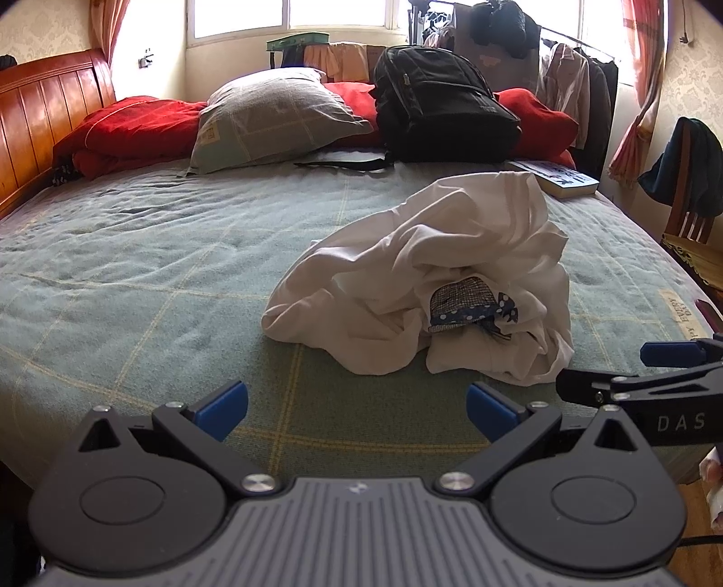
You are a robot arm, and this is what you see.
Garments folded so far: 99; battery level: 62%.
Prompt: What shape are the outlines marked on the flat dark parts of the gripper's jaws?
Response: Oval.

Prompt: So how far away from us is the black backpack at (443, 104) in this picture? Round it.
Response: 63 centimeters from the camera.

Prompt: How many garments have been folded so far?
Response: So far, 99 garments have been folded.

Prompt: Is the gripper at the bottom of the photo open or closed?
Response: It is open.

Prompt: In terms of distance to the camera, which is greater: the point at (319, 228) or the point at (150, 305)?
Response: Farther: the point at (319, 228)

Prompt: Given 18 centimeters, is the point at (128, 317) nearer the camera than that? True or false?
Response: false

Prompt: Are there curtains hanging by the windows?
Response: Yes, there are curtains hanging by the windows.

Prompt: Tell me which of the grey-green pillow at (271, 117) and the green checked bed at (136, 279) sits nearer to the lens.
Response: That's the green checked bed.

